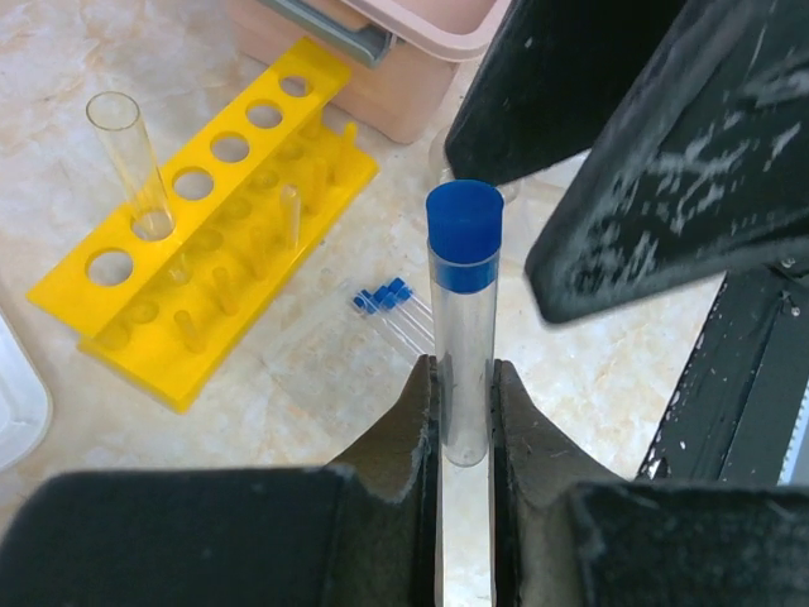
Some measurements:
Query: Under the rule 'ignore the blue cap at pixel (465, 202) unless it is the farther of it and the grey handle from the lens', is the blue cap at pixel (465, 202) ignored?
1: yes
2: no
Result: 1
Query: Cropping away the half of the image with the yellow tube rack at pixel (159, 323), which half would be kept, right or left?
1: left
2: right
Result: 2
Query: If the yellow tube rack at pixel (159, 323) were tagged 'small' and the blue cap at pixel (465, 202) tagged 'large', would the tags be wrong?
1: yes
2: no
Result: 1
